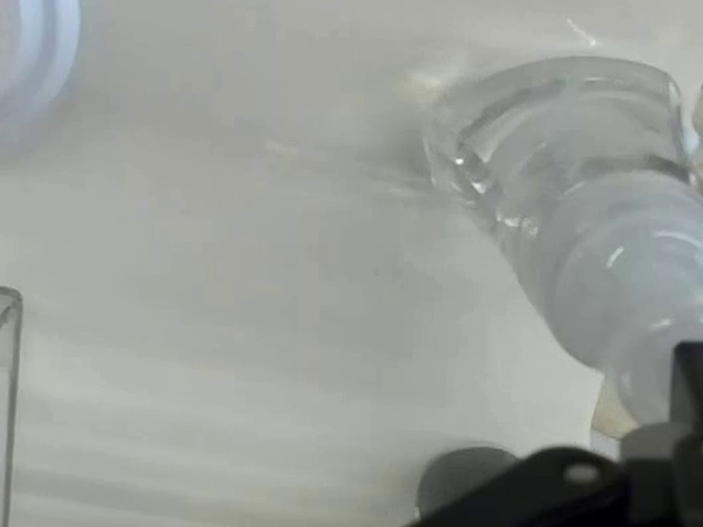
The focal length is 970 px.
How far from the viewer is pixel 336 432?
36.9cm

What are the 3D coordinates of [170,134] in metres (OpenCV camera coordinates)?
(-0.056, -0.041, 0.332)

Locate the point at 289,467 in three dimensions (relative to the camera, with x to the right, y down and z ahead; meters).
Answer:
(-0.023, 0.078, 0.377)

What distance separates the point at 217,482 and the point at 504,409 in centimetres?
11.3

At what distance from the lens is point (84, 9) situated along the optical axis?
320mm

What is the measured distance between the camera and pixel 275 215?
0.338 metres

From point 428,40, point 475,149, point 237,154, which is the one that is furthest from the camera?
point 237,154

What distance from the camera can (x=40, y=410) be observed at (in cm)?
37.6

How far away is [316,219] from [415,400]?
0.254 feet

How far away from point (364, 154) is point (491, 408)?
0.347ft

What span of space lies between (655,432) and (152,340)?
246 millimetres

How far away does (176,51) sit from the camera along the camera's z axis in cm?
32.1

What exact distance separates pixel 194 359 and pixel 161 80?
0.099 metres

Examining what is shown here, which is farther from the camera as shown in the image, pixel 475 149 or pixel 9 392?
pixel 9 392

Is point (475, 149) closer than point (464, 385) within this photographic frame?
Yes

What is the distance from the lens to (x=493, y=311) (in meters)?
0.344

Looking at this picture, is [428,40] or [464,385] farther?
[464,385]

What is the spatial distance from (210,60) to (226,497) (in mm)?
165

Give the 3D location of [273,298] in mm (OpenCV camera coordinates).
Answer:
(-26, 12, 350)

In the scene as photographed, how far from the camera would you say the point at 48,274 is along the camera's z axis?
355 mm

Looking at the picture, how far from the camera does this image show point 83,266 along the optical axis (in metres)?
0.353

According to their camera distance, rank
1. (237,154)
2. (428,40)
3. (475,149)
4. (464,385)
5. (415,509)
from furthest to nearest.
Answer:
(415,509) > (464,385) > (237,154) > (428,40) > (475,149)

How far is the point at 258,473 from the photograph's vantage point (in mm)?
379
